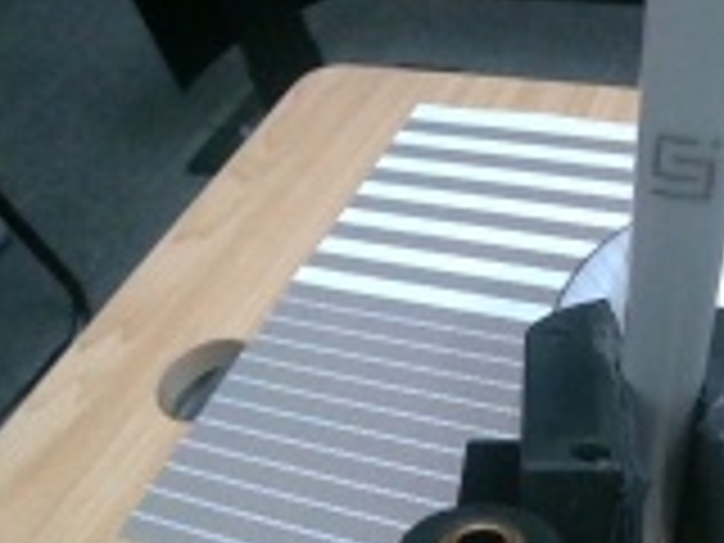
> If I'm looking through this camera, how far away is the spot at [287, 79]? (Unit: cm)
161
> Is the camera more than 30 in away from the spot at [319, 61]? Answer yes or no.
Yes.
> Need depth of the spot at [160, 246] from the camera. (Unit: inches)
22
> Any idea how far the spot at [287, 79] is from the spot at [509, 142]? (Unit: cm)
111
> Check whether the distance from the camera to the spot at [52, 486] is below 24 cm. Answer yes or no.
No.
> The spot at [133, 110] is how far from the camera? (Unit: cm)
191
